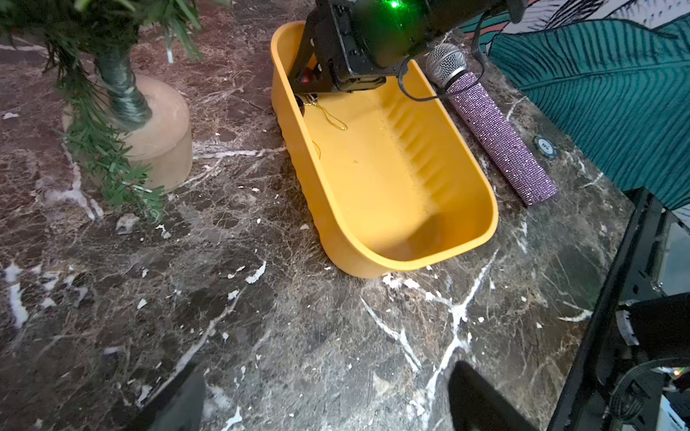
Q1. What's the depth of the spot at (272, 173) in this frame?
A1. about 27.8 centimeters

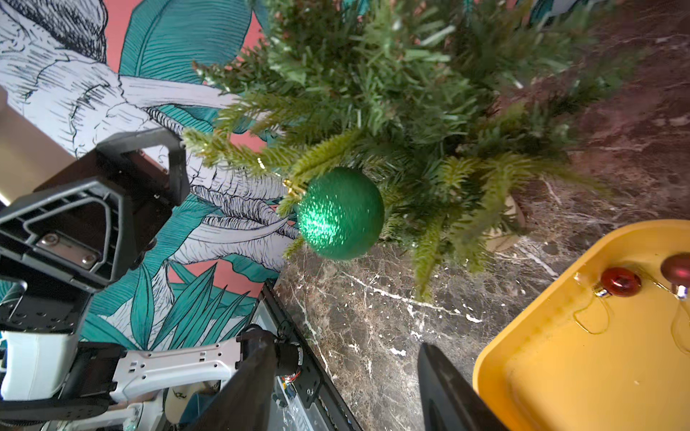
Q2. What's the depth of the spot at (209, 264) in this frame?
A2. about 71.1 centimeters

